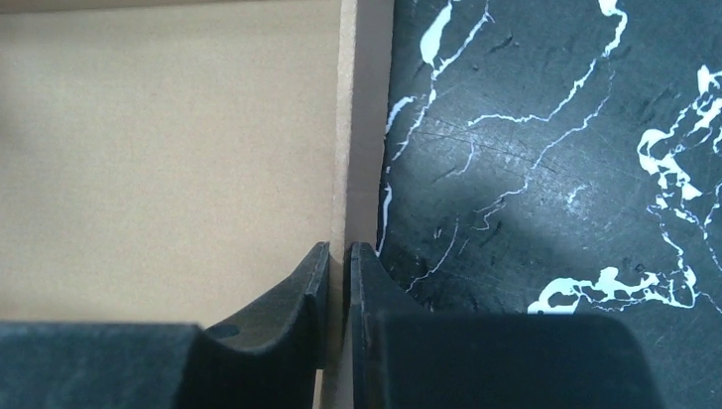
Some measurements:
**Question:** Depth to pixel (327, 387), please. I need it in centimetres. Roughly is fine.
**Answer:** Its depth is about 13 centimetres.

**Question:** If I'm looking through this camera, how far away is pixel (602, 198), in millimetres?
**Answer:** I'd estimate 173 millimetres.

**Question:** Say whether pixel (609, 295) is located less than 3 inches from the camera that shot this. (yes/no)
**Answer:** no

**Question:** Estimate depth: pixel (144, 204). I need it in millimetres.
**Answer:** The camera is 222 millimetres from pixel (144, 204).

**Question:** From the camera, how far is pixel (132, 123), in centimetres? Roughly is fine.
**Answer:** The depth is 22 centimetres.

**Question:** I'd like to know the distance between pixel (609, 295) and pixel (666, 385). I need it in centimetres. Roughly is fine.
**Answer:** Estimated: 17 centimetres.

